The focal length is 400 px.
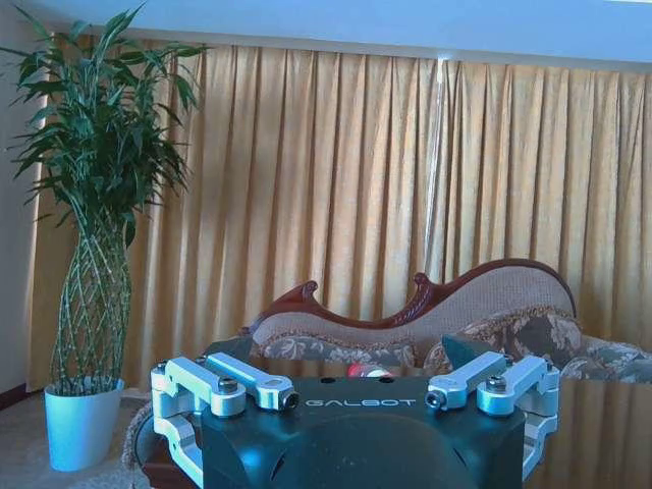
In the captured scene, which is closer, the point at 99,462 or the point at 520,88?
the point at 99,462

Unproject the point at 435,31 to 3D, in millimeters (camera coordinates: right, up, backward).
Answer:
(588, 1195, -2171)

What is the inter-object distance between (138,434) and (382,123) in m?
2.178

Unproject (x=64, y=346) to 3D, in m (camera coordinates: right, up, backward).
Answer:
(-1.219, -0.449, -1.844)

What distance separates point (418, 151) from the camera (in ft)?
8.502

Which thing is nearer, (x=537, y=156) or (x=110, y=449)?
(x=110, y=449)

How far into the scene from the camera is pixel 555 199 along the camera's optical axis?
261.0 centimetres

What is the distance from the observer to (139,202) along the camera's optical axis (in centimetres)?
182.8

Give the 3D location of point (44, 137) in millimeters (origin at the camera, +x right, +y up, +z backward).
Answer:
(-1230, 492, -1726)

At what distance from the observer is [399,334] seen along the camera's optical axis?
1.974 metres

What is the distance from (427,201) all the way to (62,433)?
2.293m

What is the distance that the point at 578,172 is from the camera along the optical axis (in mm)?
2628

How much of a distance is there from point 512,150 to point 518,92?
389 mm

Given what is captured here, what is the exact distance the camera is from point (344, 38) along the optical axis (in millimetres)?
2333

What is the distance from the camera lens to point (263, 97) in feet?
8.523

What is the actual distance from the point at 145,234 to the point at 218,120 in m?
0.877

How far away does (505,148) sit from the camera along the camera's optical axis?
262.5cm

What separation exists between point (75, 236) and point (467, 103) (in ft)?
8.748

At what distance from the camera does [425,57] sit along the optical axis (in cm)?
259.3

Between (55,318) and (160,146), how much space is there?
1410 mm

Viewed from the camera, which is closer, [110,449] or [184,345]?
[110,449]
